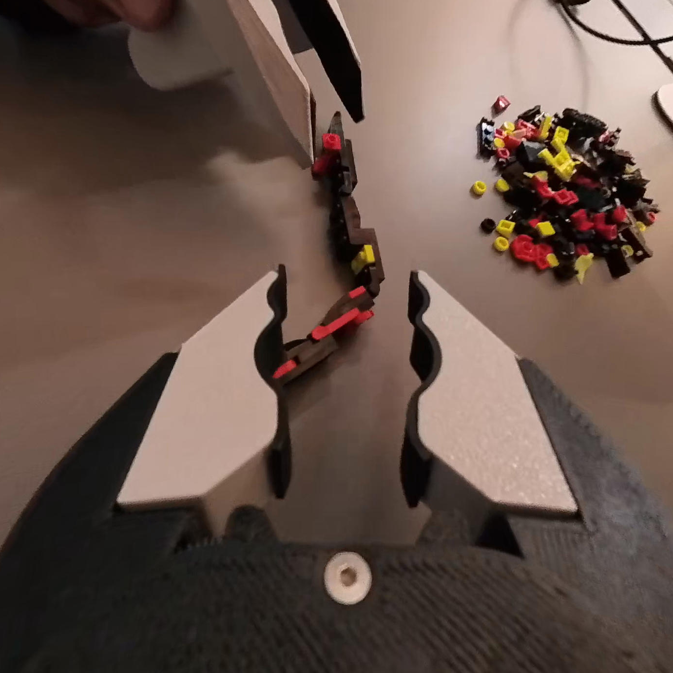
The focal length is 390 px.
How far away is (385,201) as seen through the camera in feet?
0.649

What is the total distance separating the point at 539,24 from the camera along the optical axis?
0.298 meters

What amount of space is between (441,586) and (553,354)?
0.177 meters

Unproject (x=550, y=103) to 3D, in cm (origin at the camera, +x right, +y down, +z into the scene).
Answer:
(15.6, -17.1, 26.7)

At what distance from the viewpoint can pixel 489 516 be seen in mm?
65

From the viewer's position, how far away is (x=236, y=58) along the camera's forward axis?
121mm

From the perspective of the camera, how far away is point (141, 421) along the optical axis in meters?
0.079

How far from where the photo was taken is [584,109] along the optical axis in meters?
0.276

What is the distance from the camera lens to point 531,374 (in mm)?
87

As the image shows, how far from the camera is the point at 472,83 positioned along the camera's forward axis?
24.9 centimetres

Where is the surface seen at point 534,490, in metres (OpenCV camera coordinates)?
(0.033, 0.025, 0.065)

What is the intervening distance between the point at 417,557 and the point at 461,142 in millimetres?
238

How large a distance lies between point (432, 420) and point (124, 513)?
0.054m

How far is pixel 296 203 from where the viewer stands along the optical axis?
18.3cm

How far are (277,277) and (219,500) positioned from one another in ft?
0.238

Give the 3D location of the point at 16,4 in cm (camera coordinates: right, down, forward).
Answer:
(-13.6, -14.2, 16.1)
